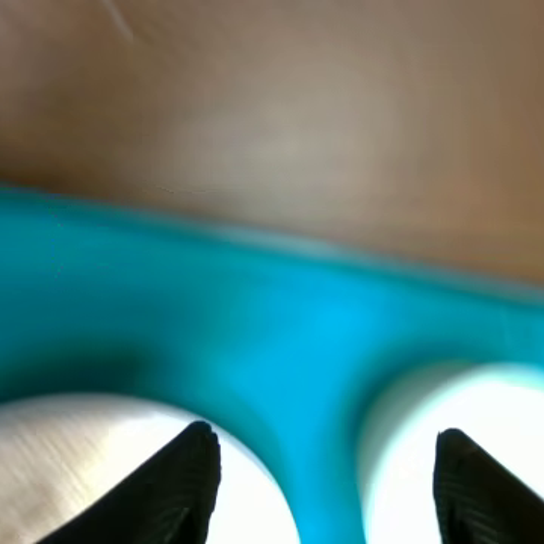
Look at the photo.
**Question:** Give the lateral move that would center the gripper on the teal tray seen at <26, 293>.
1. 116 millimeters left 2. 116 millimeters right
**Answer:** 1

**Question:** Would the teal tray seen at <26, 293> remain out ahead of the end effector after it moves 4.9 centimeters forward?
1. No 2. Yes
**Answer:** 2

